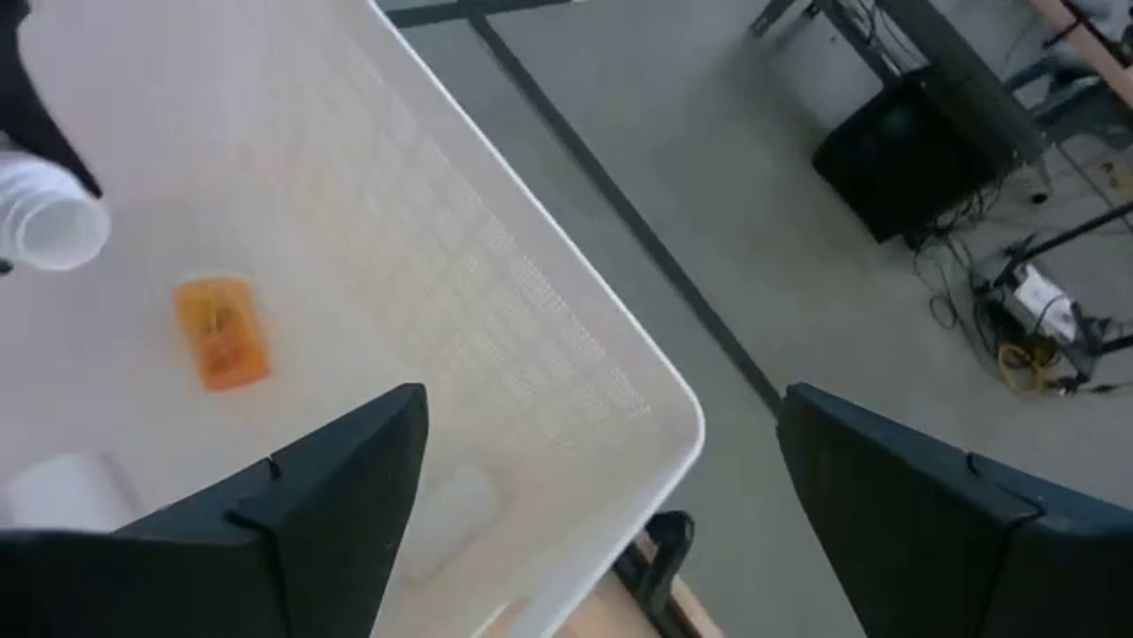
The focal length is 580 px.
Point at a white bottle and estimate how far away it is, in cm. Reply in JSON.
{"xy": [53, 218], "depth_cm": 21.5}
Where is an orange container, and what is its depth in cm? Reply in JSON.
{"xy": [215, 300], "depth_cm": 37.2}
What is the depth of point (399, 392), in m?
0.10
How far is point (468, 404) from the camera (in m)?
0.40
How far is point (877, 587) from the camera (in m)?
0.08
